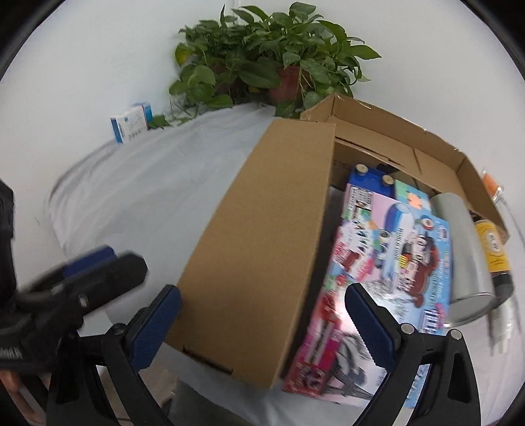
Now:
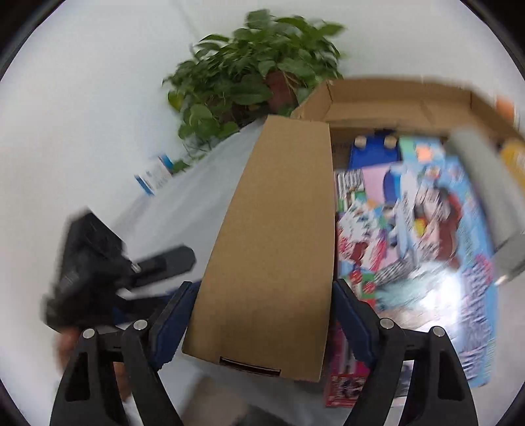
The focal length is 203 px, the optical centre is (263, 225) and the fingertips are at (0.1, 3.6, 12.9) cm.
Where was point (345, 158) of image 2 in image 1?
[339, 176]
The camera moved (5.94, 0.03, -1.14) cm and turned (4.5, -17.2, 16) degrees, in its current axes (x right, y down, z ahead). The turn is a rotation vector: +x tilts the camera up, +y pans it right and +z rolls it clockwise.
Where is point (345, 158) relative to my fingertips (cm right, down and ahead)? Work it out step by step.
Match in image 1: (339, 176)
Lens distortion: noticeable, but triangulation still works here
Without the rotation = (339, 176) rotated by (-4.5, 17.2, -16) degrees = (398, 155)
Disparity in x = 398 - 345 = 53 px
Pixels from centre = 398 - 263 = 135 px
Depth = (focal length · move right - pixels from centre · move ahead) / disparity = (203 · 5.94 - 135 · (-1.14)) / 53 = (1205.82 - (-153.9)) / 53 = 1359.72 / 53 = 25.7 cm
Right of the camera ≈ 11.4 cm
Down from the camera ≈ -9.3 cm
From the fingertips = (right, down, depth) - fingertips = (11.4, -9.3, 25.7) - (0.1, 3.6, 12.9) = (11.3, -12.9, 12.8) cm
Between the fingers? no
